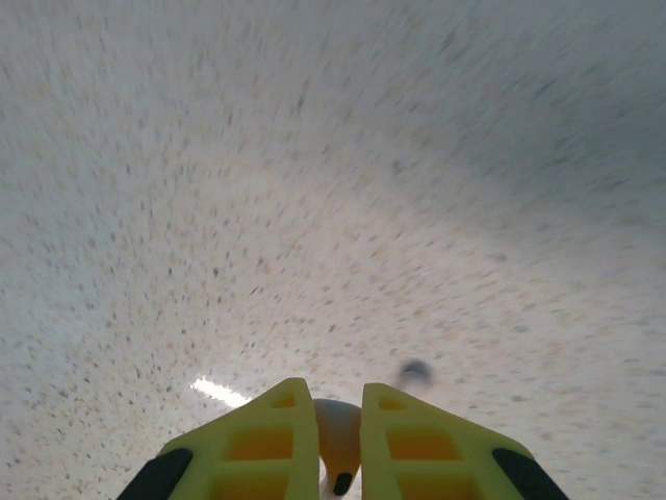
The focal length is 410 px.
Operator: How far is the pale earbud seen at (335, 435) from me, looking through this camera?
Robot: The depth of the pale earbud seen at (335, 435) is 9.2cm.
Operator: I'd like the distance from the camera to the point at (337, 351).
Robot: The camera sees the point at (337, 351) at a depth of 22.4cm.
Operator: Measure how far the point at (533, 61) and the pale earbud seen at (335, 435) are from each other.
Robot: The straight-line distance between the point at (533, 61) and the pale earbud seen at (335, 435) is 21.1cm.
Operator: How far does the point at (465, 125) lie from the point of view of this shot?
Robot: The camera is separated from the point at (465, 125) by 21.4cm.
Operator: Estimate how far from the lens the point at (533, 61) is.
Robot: Measured from the camera, the point at (533, 61) is 21.0cm away.
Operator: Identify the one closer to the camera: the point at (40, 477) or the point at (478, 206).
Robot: Of the point at (40, 477) and the point at (478, 206), the camera is closer to the point at (478, 206).
